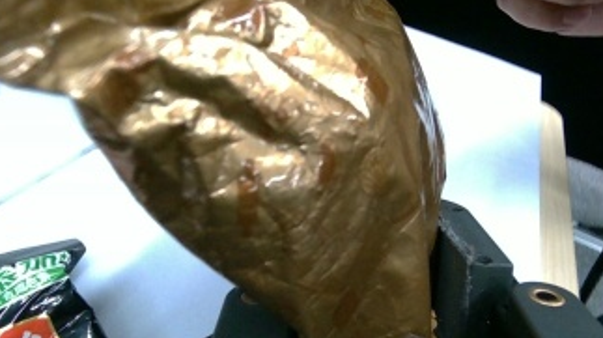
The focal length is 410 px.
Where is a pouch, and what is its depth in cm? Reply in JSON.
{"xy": [273, 169], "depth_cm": 5.4}
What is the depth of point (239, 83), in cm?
5.1
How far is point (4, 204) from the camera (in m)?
0.183
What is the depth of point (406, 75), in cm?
6.5
